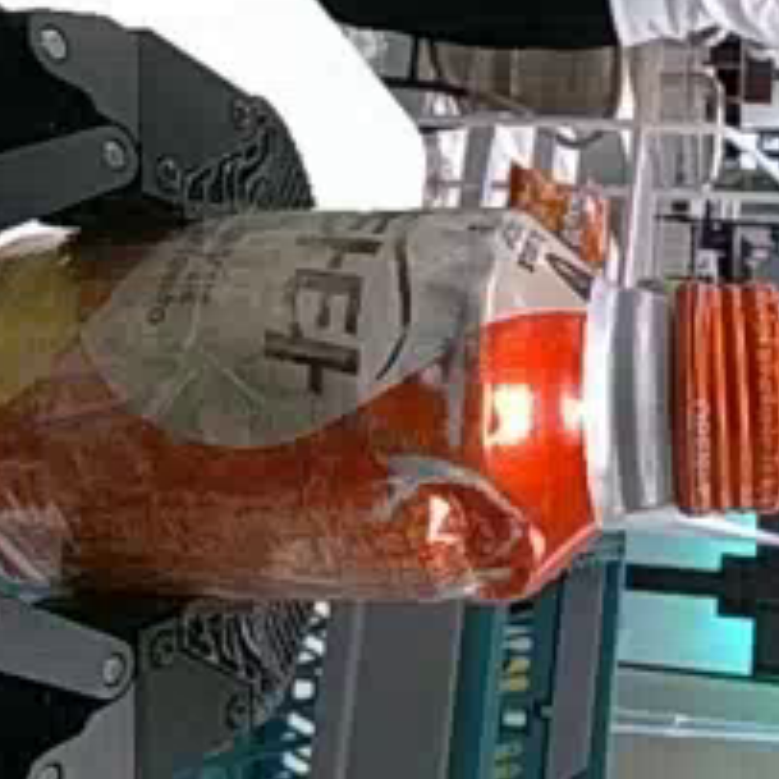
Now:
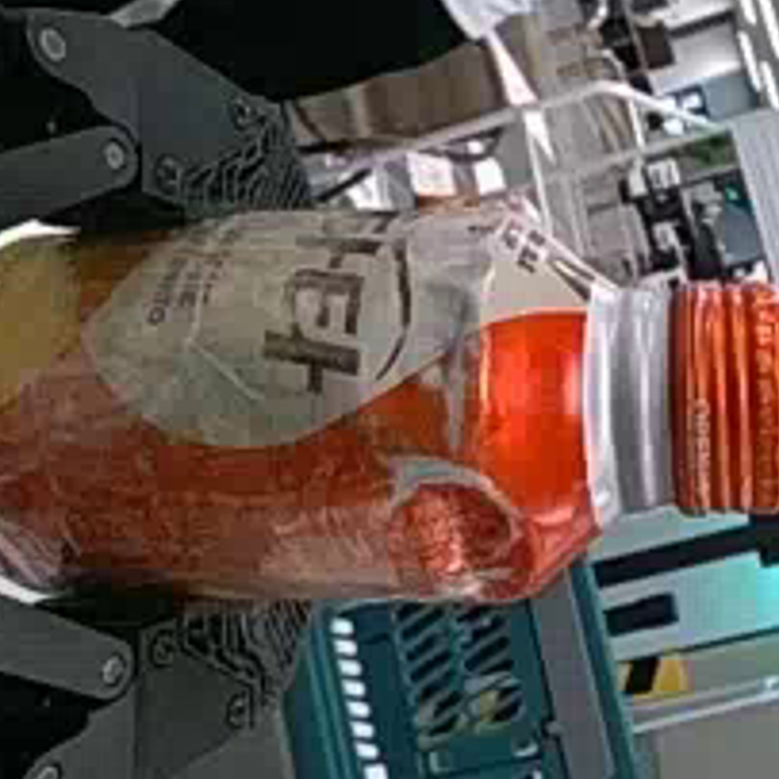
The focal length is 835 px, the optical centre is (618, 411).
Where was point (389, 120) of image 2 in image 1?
[512, 83]
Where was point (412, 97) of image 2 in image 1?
[534, 69]
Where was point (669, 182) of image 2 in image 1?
[728, 215]
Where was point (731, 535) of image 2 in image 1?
[697, 575]
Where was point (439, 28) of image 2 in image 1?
[595, 29]
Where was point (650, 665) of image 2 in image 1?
hidden
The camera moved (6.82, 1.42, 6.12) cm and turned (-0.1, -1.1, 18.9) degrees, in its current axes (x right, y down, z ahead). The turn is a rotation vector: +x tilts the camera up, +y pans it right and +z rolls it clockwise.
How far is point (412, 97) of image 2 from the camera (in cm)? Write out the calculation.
Match in image 1: (534, 69)
Lens distortion: small
With the camera's turn undone = (534, 69) rotated by (0.1, 1.1, -18.9) degrees = (444, 111)
Shift in x = 444 − 412 = 32 px
Pixels from centre = 444 − 618 = -174 px
Depth = (focal length × move right − pixels from centre × move ahead) / shift = (835 × 6.82 − (-174) × 6.12) / 32 = (5694.7 − (-1064.88)) / 32 = 6759.58 / 32 = 211.2 cm
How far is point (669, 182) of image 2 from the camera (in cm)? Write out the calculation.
Match in image 1: (728, 215)
Lens distortion: small
With the camera's turn undone = (728, 215) rotated by (0.1, 1.1, -18.9) degrees = (674, 185)
Shift in x = 674 − 669 = 5 px, too small to triangulate
Depth by eye ≈ 885.7 cm
